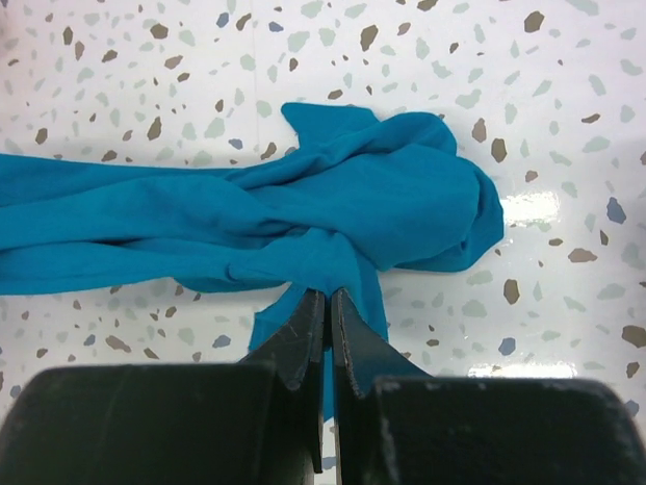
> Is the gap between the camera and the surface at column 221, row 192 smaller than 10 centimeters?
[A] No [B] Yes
[A]
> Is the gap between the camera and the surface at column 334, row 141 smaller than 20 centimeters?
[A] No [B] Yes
[A]
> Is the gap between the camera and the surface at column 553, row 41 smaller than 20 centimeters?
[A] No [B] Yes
[A]
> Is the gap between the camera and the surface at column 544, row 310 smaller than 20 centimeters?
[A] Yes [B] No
[B]
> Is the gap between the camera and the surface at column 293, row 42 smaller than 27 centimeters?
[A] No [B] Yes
[A]
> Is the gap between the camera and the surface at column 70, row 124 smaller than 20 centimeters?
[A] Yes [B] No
[B]
